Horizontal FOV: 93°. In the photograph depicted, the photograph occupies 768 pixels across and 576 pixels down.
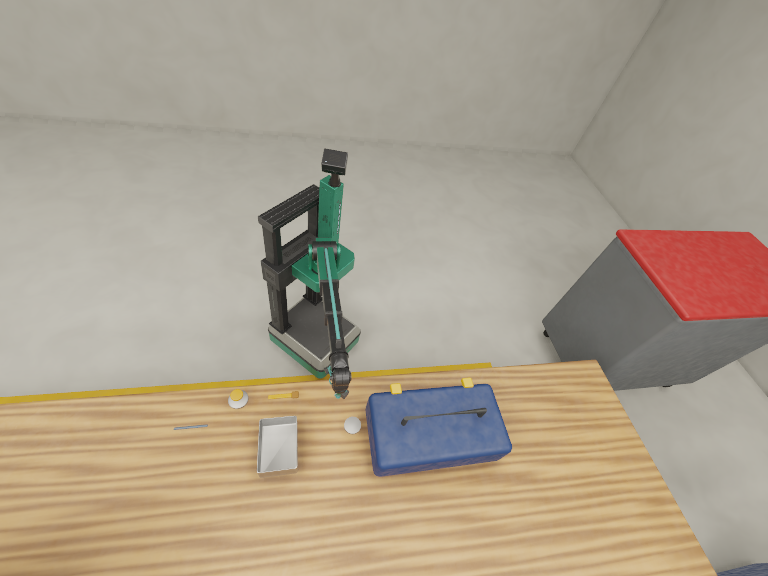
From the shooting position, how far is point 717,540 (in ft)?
8.21

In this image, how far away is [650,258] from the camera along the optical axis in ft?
7.50

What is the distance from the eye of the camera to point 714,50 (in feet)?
12.22

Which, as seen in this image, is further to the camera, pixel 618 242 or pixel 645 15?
pixel 645 15

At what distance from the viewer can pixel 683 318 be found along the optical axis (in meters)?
2.03

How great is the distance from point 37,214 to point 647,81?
6.70 meters

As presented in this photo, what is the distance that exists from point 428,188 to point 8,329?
4080mm

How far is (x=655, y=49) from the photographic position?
433.5cm

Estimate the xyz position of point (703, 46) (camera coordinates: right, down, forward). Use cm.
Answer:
(333.9, -252.4, 382.3)

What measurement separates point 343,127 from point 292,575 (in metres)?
4.69

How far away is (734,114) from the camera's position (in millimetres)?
3564

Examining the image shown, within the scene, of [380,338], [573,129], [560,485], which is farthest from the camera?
[573,129]

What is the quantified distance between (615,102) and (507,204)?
2.12m

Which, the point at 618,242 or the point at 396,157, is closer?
the point at 618,242

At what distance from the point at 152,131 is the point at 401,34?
3126 mm

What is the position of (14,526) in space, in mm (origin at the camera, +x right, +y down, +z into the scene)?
(-1336, 863, 1323)

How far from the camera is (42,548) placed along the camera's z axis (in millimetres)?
1299

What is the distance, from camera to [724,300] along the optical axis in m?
2.15

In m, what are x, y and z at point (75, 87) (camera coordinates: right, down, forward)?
(-3.365, -2.187, 3.991)

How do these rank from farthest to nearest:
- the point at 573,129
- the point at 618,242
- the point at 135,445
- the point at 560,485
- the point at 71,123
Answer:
the point at 573,129 > the point at 71,123 > the point at 618,242 > the point at 560,485 > the point at 135,445

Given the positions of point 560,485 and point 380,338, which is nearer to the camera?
point 560,485

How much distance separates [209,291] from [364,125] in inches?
119.60

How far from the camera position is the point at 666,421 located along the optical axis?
9.919ft
